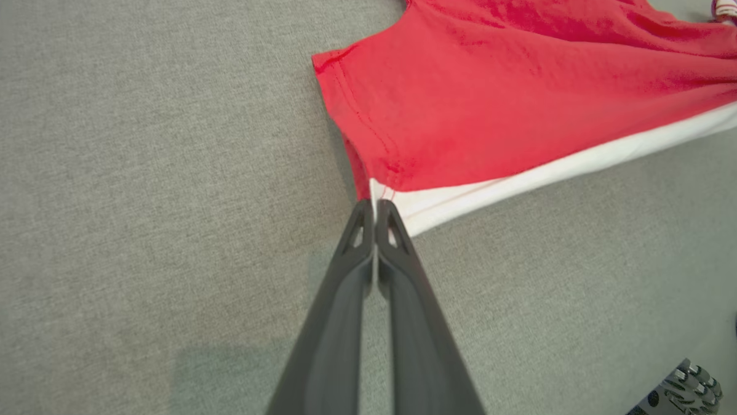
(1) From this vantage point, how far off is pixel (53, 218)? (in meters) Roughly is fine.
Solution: 0.16
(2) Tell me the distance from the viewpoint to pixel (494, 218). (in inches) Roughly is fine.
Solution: 8
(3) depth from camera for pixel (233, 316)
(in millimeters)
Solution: 166
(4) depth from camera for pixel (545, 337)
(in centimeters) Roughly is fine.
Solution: 21
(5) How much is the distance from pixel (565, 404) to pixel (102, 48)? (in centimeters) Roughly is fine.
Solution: 39
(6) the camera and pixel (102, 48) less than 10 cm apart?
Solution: No.
